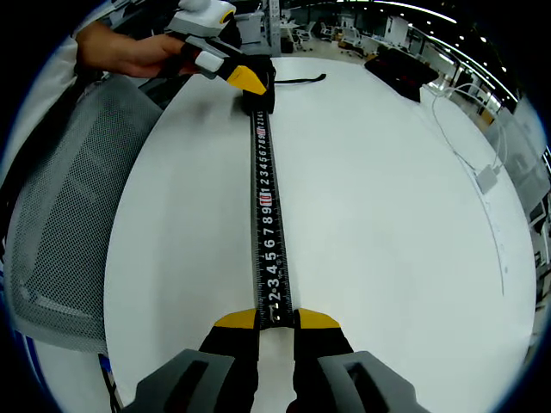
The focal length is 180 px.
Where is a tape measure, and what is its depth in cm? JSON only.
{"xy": [269, 241], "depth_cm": 13.4}
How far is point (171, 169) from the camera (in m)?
0.195
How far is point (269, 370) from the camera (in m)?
0.106
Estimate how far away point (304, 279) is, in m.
0.140
